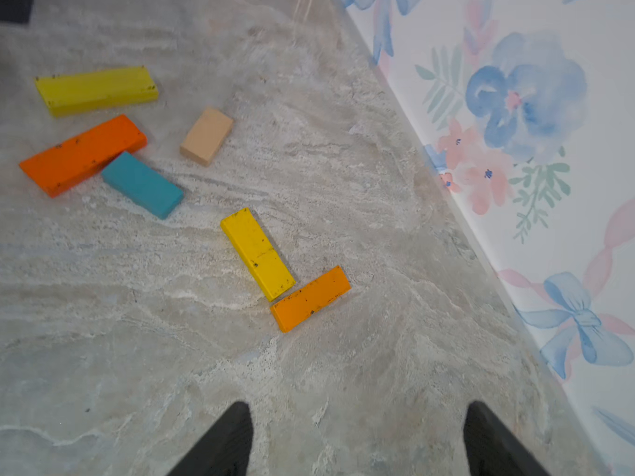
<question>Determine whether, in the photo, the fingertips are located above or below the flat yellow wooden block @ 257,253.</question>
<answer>Below.</answer>
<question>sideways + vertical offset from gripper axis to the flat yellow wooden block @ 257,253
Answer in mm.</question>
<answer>Left 106 millimetres and down 64 millimetres.</answer>
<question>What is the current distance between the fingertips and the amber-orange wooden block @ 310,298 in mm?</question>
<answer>About 239 millimetres.</answer>
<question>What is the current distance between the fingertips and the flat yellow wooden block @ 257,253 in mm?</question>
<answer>About 246 millimetres.</answer>
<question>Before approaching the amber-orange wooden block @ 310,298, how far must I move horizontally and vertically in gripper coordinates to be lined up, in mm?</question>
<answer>Left 55 millimetres and down 109 millimetres.</answer>
